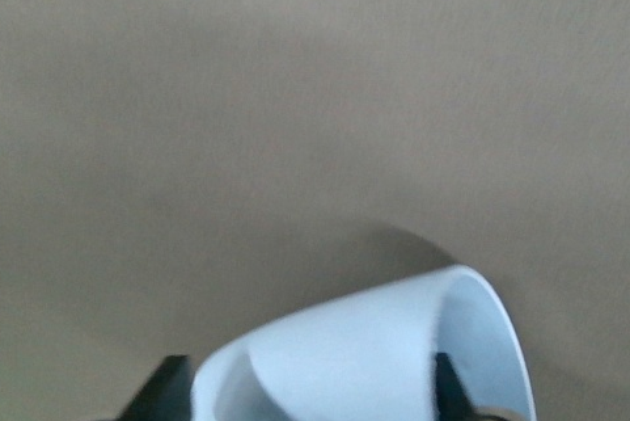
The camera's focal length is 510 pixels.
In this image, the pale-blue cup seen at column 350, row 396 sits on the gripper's right.
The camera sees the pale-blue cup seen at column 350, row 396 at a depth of 0.131 metres.
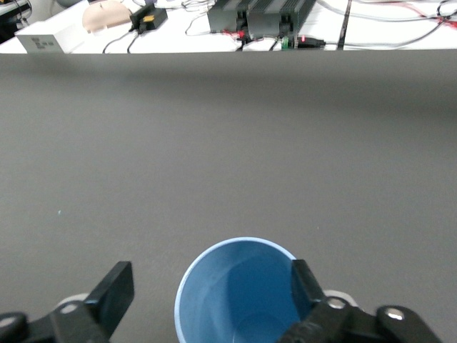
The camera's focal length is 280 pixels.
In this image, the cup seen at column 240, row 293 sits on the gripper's right.
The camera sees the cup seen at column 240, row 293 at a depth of 0.213 metres.
